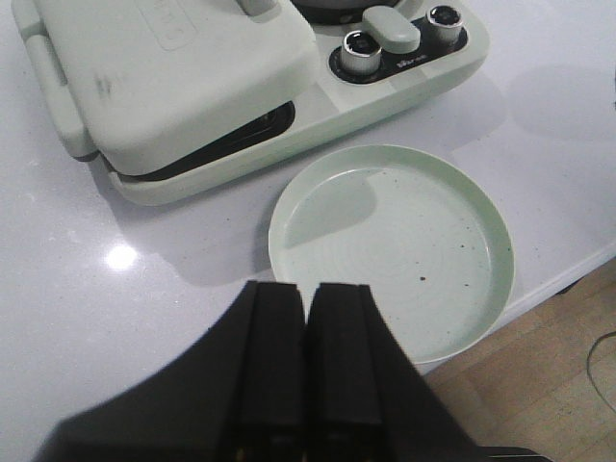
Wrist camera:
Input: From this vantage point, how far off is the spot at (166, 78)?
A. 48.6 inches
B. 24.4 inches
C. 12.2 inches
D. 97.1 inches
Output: C.
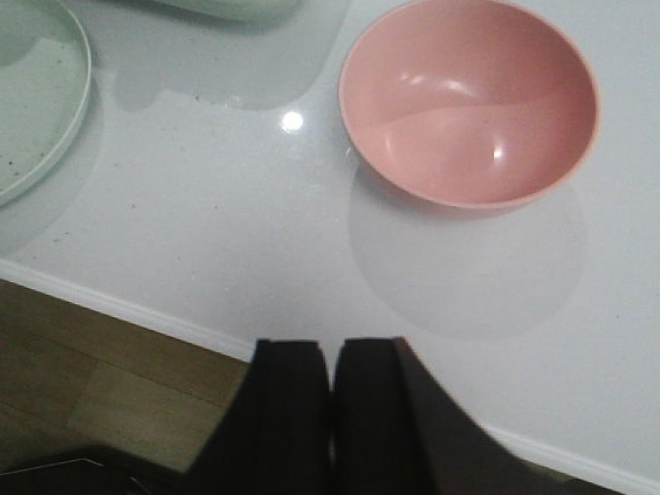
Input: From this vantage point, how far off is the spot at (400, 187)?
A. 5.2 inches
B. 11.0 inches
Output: B.
